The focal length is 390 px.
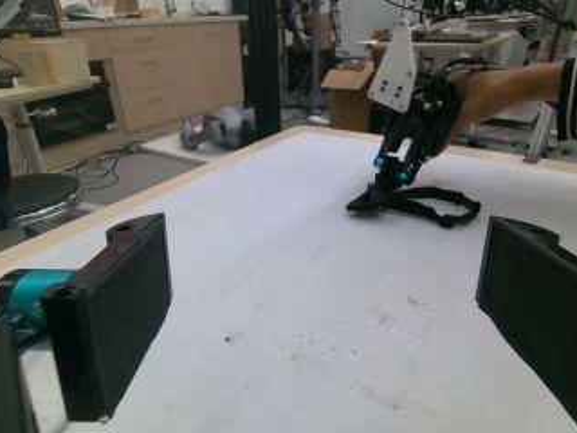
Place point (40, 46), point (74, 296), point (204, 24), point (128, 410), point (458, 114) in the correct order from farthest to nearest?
point (204, 24)
point (40, 46)
point (458, 114)
point (128, 410)
point (74, 296)

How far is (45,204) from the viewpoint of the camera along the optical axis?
1.046 metres

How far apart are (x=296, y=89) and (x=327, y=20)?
0.686 meters

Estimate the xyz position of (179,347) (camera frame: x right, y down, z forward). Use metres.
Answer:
(-0.077, 0.093, 0.276)

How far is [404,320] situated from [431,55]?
1.929 m

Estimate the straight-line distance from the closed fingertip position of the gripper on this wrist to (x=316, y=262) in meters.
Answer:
0.254

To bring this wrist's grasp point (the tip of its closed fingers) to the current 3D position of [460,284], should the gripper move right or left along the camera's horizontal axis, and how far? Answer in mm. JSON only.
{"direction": "right", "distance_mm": 136}

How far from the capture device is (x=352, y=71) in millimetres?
2359

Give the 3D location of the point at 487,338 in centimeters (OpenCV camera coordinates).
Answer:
(14.0, 8.6, 27.5)

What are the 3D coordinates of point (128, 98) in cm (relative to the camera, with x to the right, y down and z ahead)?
(-116.5, -86.2, 283.7)

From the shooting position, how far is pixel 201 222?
1.446ft

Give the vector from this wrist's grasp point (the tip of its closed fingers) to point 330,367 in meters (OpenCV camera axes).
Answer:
(0.019, 0.092, 0.144)

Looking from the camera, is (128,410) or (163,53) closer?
(128,410)

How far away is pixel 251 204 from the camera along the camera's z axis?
0.478 m

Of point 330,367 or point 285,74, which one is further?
point 285,74

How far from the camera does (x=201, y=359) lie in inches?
10.46

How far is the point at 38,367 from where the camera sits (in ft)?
0.862

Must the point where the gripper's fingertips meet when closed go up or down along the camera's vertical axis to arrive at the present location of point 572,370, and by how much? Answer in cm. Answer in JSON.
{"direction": "down", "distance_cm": 2.0}

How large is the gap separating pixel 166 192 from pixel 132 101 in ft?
8.744

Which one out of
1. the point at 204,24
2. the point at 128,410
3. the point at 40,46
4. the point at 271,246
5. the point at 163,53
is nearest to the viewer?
the point at 128,410

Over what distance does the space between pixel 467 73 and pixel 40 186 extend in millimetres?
1162

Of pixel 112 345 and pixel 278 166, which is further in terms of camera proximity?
pixel 278 166

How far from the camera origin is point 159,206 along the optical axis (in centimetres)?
48.1

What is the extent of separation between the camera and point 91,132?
2.708 metres

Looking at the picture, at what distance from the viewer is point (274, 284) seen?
0.337 meters

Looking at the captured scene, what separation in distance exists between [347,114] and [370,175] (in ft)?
6.520

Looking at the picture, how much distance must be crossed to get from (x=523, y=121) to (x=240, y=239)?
3394 mm
